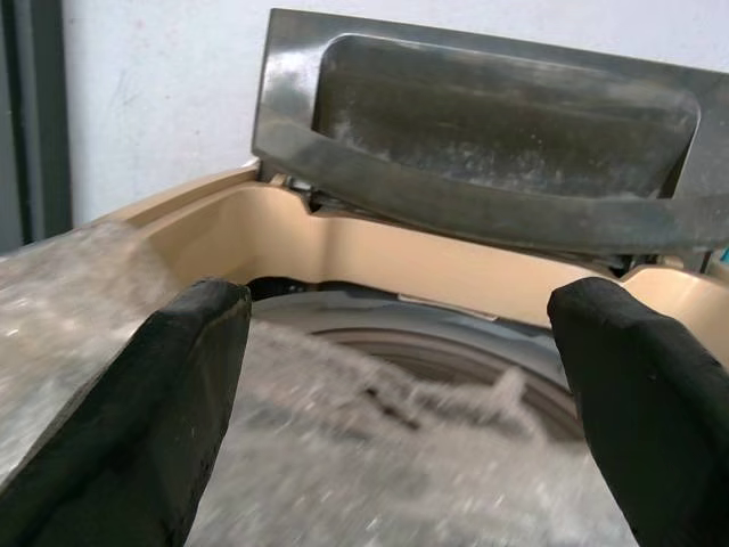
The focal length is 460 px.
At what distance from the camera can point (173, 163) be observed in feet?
2.149

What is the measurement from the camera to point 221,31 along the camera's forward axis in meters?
0.596

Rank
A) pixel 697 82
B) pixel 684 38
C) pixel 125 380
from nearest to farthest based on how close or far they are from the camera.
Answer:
pixel 125 380 < pixel 697 82 < pixel 684 38

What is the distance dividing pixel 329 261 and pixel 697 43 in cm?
47.9

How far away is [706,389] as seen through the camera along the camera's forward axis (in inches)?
2.37

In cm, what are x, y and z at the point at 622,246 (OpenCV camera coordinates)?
(22.3, -1.9, 39.8)

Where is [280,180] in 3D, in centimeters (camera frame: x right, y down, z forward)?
(-7.8, -8.5, 44.5)

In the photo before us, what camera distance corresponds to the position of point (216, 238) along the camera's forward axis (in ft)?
1.267

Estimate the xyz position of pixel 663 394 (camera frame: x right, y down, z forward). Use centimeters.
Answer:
(4.2, 1.8, 6.5)

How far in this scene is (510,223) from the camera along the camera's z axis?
41.7 cm

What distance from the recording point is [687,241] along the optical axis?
386 mm

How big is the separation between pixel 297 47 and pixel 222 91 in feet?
0.734

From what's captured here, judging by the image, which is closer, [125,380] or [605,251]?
[125,380]

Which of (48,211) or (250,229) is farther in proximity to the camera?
(48,211)

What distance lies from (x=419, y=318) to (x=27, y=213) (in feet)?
1.918

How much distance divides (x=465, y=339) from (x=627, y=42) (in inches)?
15.60

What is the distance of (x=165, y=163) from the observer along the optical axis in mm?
658

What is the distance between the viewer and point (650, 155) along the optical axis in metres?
0.386

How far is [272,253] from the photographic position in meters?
0.444

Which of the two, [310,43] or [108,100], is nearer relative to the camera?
[310,43]

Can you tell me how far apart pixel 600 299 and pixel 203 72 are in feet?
2.101

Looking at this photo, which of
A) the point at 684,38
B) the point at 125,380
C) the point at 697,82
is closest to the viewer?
the point at 125,380

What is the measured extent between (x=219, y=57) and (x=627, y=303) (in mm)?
636
